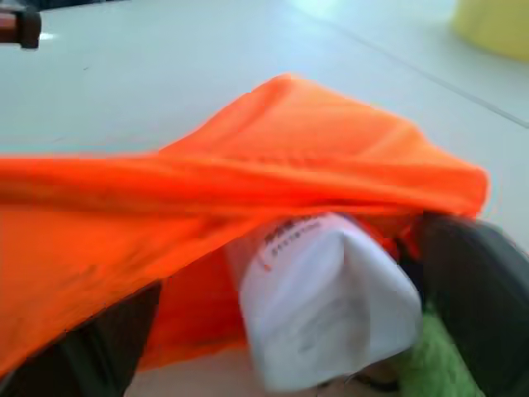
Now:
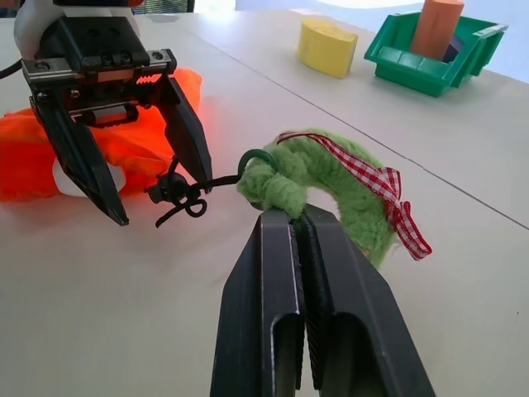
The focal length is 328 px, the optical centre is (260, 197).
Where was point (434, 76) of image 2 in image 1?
out of view
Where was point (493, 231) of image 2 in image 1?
out of view
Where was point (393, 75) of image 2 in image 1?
out of view
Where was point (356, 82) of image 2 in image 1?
out of view
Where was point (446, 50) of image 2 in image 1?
out of view
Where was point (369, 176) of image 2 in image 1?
out of view
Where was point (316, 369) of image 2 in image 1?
on the gripper
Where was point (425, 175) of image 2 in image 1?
out of view
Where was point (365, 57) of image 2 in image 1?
out of view
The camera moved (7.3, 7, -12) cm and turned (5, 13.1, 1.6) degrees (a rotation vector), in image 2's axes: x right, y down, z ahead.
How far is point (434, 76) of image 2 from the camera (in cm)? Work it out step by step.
Match in image 1: out of view, so can't triangulate
Depth by eye ≈ 41.3 cm
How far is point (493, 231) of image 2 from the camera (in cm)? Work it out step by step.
Match in image 1: out of view, so can't triangulate
Depth by eye ≈ 23.4 cm
